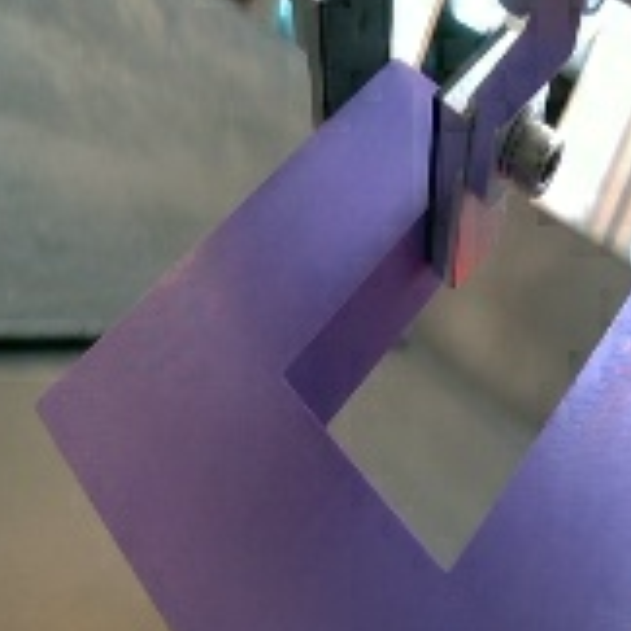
What's the length of the vector from point x=422, y=204 to point x=364, y=262 (metres)? Format: JSON
=> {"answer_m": 0.024}
For this image, determine the depth of point x=274, y=68. [metres] Format: JSON
=> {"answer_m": 0.506}
Of point x=282, y=523 and point x=422, y=204, which lies nearer to the camera? Format: JSON
=> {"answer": "point x=282, y=523"}
Give me the range from the camera to point x=438, y=578. [metres] Format: JSON
=> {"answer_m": 0.137}
